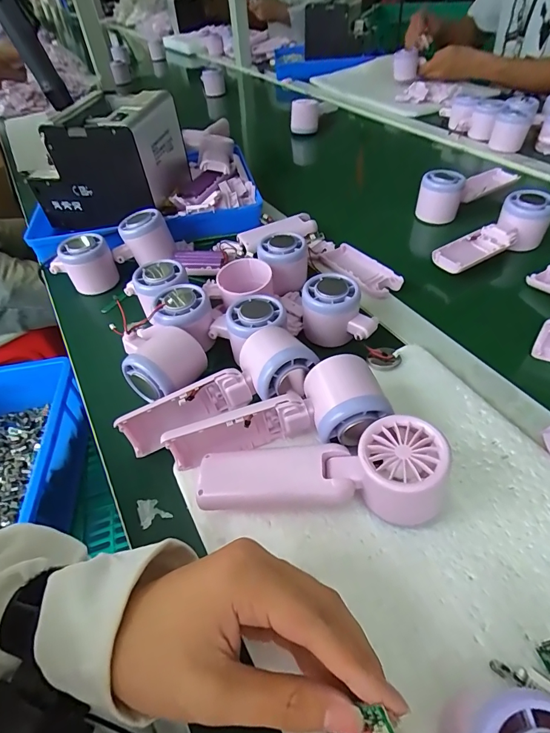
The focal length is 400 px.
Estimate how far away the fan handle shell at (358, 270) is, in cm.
47.6
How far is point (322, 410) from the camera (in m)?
0.269
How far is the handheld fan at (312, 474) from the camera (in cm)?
27.0
